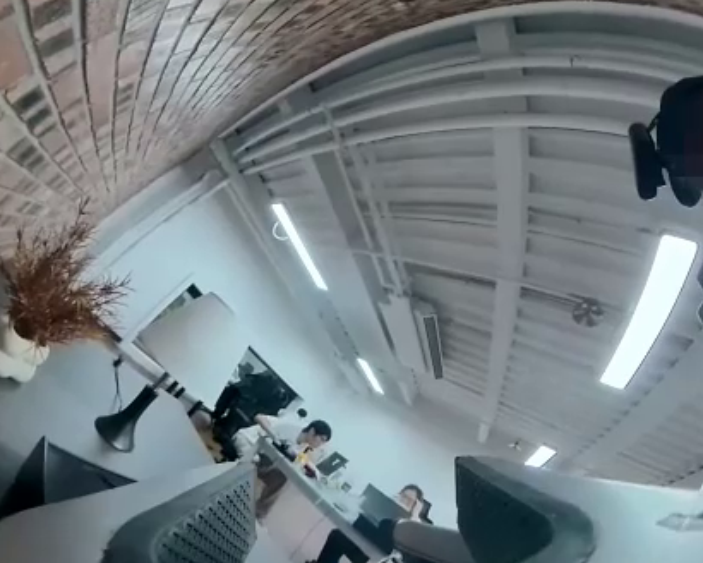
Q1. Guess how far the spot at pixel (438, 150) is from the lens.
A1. 1.80 metres

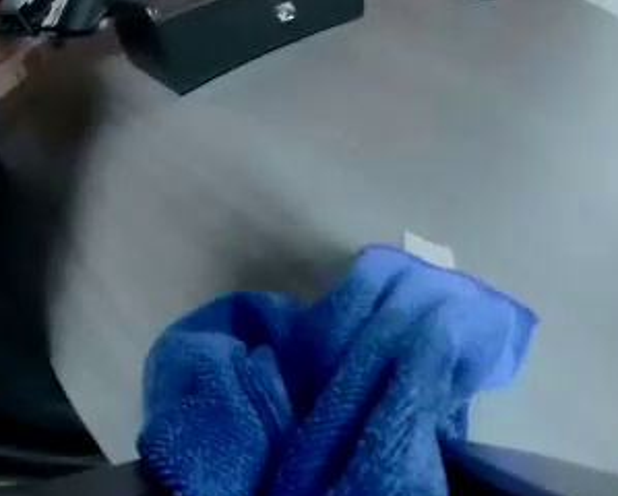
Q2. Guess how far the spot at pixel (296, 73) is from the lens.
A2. 0.28 metres

